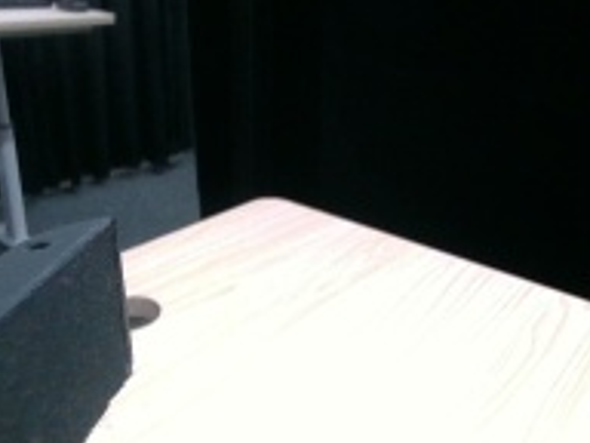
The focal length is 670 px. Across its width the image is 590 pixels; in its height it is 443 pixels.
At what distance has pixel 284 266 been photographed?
1.932ft

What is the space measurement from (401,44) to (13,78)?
1.43 metres

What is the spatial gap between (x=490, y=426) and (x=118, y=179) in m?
2.50

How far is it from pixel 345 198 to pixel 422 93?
0.40 meters

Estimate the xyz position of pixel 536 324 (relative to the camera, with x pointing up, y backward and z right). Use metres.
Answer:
(-0.081, -0.503, 0.188)

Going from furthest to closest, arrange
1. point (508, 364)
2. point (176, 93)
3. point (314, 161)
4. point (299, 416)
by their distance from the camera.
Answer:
point (176, 93) → point (314, 161) → point (508, 364) → point (299, 416)

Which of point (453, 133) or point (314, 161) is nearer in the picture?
point (453, 133)

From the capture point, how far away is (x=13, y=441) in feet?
0.24

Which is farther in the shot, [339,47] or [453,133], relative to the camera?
[339,47]

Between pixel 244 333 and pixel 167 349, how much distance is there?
0.176 ft

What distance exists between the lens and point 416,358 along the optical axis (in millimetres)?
465

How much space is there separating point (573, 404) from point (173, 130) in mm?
2608

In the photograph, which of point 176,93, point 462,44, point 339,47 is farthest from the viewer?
point 176,93

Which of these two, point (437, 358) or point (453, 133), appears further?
point (453, 133)

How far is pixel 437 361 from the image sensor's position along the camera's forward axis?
460 millimetres

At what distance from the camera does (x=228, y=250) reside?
2.025ft

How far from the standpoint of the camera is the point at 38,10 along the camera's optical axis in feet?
5.99

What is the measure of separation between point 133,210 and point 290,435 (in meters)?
2.16

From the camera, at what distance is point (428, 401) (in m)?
0.42

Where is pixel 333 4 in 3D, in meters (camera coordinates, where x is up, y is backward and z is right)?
(0.535, -1.630, 0.098)

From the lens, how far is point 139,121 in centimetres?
276.9

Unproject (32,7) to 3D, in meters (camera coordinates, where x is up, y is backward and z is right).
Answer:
(0.569, -1.852, -0.688)

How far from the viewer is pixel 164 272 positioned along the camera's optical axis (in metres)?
0.58
